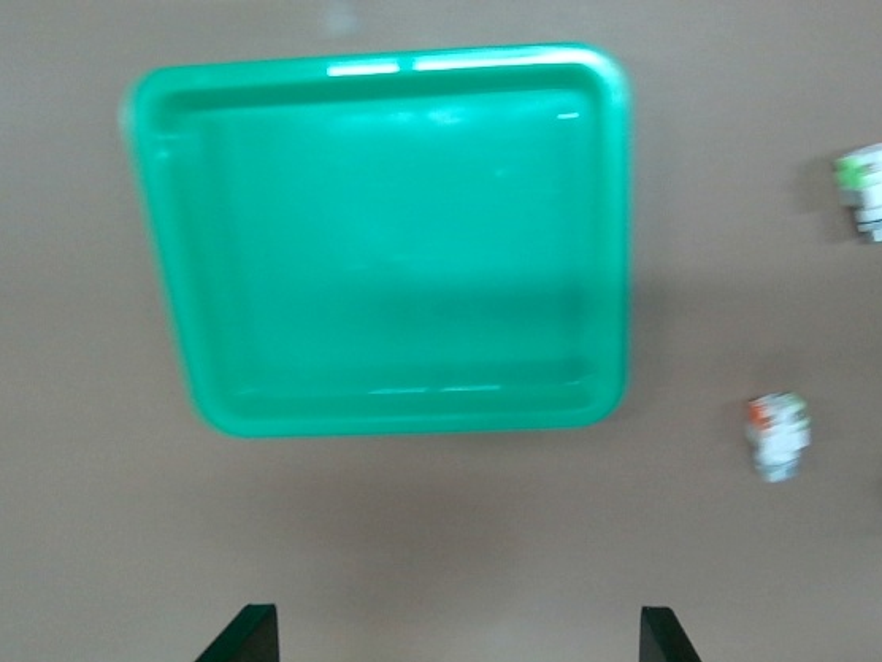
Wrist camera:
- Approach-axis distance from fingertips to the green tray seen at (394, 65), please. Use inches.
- 10.2 in
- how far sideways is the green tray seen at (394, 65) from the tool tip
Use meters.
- left 0.059 m
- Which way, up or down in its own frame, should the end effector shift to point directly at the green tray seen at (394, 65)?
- up
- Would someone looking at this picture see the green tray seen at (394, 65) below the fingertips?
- no
